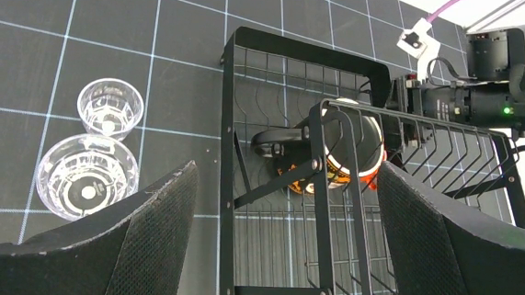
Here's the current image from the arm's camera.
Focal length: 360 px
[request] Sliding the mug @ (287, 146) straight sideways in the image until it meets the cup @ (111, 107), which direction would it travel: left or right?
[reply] left
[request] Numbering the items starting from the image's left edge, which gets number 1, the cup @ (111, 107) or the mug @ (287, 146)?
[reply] the cup
